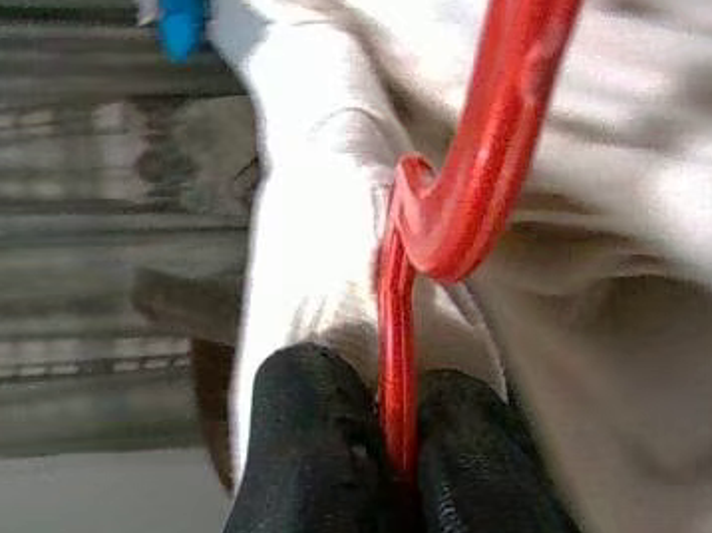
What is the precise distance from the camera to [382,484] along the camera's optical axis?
0.068m

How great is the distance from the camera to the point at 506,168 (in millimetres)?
59

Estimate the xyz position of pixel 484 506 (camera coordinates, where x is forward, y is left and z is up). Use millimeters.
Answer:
(65, -10, -20)

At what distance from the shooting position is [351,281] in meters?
0.100

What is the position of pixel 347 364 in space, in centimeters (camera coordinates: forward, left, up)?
(8.8, 0.1, -1.1)

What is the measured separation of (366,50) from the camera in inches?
6.31

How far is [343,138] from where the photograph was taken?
0.132 metres

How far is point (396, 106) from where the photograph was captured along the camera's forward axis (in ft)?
0.501

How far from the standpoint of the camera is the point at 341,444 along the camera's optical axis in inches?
2.78

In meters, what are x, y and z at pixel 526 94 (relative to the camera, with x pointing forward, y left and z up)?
(0.057, -0.012, 0.012)

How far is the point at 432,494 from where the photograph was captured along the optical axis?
6.8 cm

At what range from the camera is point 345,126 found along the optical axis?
0.135 meters
